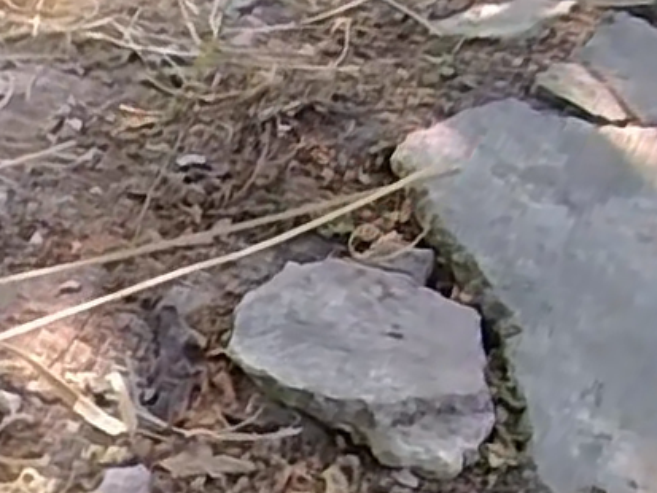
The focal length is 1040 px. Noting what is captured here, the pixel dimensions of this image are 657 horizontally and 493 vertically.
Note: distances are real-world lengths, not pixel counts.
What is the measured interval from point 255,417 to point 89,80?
0.654 m

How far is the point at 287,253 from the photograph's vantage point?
36.76 inches

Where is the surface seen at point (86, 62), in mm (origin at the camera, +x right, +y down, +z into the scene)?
(-303, -230, 1308)

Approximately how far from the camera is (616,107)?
1.145 m

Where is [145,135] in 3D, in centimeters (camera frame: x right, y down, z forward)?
(-19.5, -11.8, 111.4)

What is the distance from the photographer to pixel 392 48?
130.9cm

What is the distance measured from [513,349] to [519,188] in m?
0.207

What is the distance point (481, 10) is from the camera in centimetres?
137.1

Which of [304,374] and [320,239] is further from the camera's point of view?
[320,239]

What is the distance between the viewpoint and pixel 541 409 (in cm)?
80.3

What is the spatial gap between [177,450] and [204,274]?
0.659ft

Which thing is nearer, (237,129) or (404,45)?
(237,129)

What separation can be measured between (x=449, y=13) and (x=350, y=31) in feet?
0.436

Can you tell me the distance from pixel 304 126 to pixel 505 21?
38.9cm

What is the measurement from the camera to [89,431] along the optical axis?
29.65 inches

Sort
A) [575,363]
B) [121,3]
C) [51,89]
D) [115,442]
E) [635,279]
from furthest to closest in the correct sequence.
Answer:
[121,3] > [51,89] > [635,279] > [575,363] > [115,442]

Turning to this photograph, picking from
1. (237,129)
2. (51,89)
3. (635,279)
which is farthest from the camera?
(51,89)

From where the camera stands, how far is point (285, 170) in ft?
3.337

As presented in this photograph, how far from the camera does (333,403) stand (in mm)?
752

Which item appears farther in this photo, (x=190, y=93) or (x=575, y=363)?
(x=190, y=93)

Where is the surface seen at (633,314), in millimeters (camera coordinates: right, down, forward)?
(265, 59, 906)

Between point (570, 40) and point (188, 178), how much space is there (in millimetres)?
502

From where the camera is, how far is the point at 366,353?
0.804 meters
